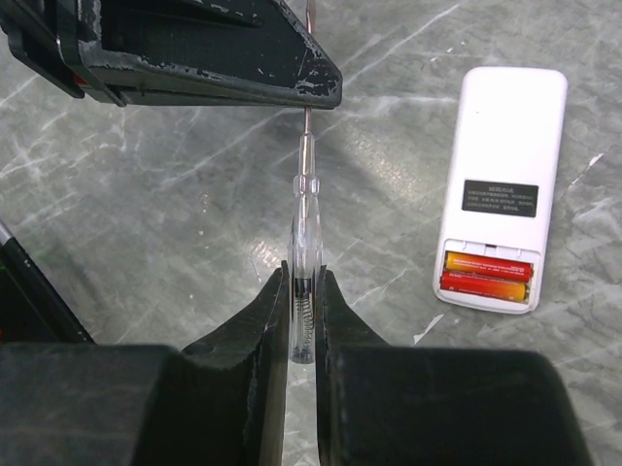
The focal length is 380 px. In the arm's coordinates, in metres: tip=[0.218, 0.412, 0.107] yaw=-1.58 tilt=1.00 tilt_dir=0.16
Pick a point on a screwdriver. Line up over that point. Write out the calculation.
Screwdriver: pixel (305, 242)
Where the gripper would land: (304, 278)
Gap right in the image ≈ 0.001 m
Gap up in the image ≈ 0.014 m
Image right, in the arm's axes = (cos(yaw), sin(yaw)) = (cos(-1.58), sin(-1.58)) = (-0.009, -1.000)
Image up, in the arm's axes = (-sin(yaw), cos(yaw)) = (1.000, -0.009)
Move = gap right * image right + gap up * image up = 0.001 * (-0.009, -1.000) + 0.014 * (1.000, -0.009) = (0.014, -0.001) m
New position = tip + move = (0.218, 0.412) + (0.014, -0.001) = (0.232, 0.411) m
Length of the move = sqrt(0.014^2 + (-0.001)^2) = 0.014 m
Lined up already (within 0.02 m)? 0.014 < 0.02, so yes
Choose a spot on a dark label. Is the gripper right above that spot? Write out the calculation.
Dark label: pixel (484, 196)
Where the gripper would land: (304, 278)
Gap right in the image ≈ 0.078 m
Gap up in the image ≈ 0.043 m
Image right, in the arm's axes = (cos(yaw), sin(yaw)) = (cos(-1.58), sin(-1.58)) = (-0.009, -1.000)
Image up, in the arm's axes = (-sin(yaw), cos(yaw)) = (1.000, -0.009)
Move = gap right * image right + gap up * image up = 0.078 * (-0.009, -1.000) + 0.043 * (1.000, -0.009) = (0.042, -0.078) m
New position = tip + move = (0.218, 0.412) + (0.042, -0.078) = (0.260, 0.334) m
Length of the move = sqrt(0.042^2 + (-0.078)^2) = 0.089 m
Lined up (within 0.02 m)? 0.089 >= 0.02, so no
